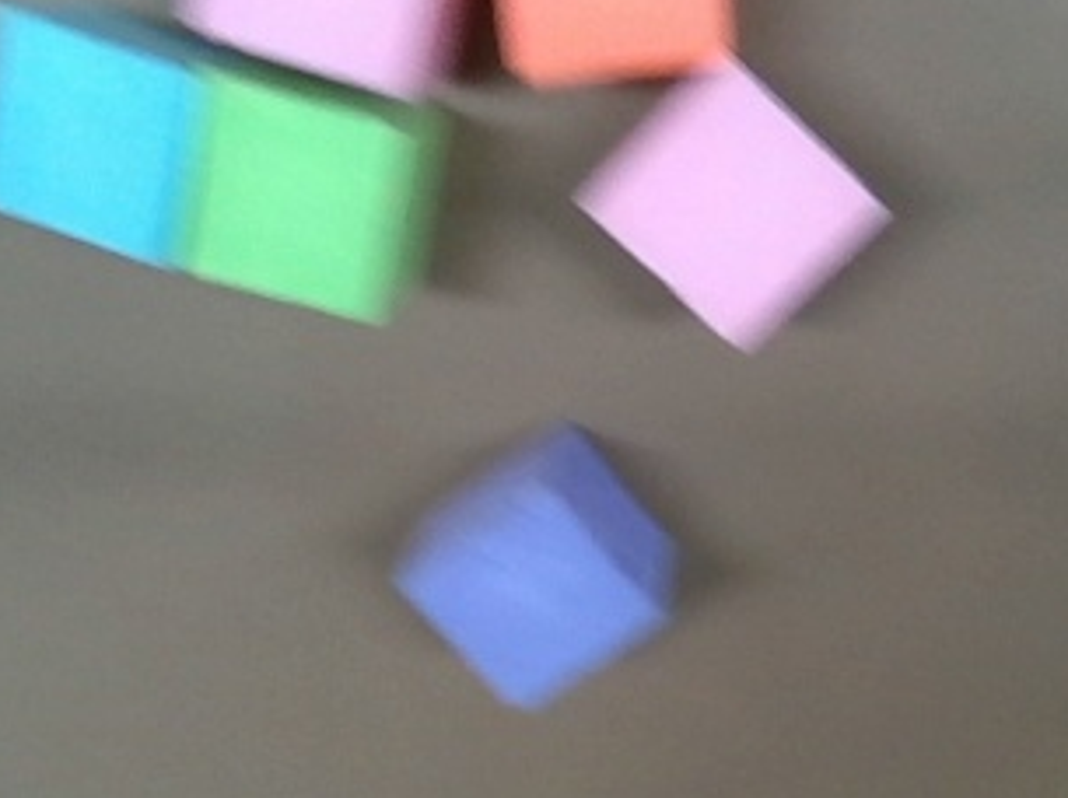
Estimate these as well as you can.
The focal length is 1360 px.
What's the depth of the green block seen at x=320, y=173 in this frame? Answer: Close to 39.4 centimeters.
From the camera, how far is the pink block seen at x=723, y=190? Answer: I'd say 39.0 centimeters.
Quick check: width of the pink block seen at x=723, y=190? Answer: The pink block seen at x=723, y=190: about 6.9 centimeters.
